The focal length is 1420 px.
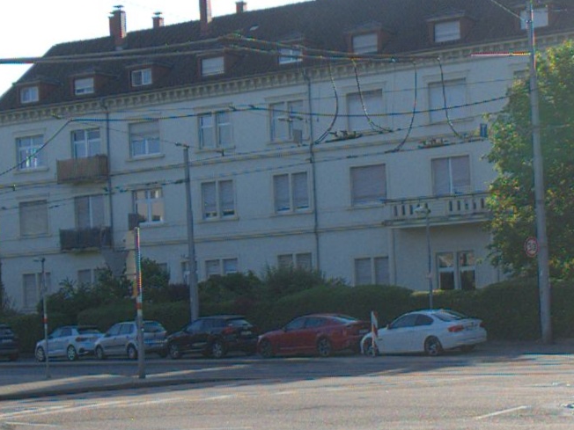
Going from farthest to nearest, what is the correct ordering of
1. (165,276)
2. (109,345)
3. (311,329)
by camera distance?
(165,276)
(109,345)
(311,329)

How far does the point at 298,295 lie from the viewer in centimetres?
5440

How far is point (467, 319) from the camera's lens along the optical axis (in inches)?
1751

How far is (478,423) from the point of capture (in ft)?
51.5

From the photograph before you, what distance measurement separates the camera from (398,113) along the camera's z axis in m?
69.8

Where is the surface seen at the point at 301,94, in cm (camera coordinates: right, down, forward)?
(72, -580, 7245)

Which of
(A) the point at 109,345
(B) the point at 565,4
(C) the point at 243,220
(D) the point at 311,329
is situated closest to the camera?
(D) the point at 311,329

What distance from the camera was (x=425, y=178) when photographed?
6905cm

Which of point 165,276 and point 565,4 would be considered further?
point 565,4

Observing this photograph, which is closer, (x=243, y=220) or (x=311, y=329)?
(x=311, y=329)

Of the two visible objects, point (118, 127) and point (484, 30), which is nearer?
point (484, 30)

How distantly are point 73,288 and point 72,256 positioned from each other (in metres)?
10.6

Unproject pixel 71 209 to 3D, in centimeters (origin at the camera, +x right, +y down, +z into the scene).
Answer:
(-1198, -26, 7958)

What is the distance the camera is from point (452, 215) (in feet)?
219

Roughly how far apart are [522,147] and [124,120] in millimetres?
31570

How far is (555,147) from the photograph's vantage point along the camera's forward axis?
161ft

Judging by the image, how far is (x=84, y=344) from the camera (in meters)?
59.6

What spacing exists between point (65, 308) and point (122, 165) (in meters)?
12.2

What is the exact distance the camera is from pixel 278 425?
16.3 m

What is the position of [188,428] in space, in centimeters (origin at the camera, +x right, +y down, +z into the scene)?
(-113, 234, 1622)

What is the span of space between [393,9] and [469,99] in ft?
31.1

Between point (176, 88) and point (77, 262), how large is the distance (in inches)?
441

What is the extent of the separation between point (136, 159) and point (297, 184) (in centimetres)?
995
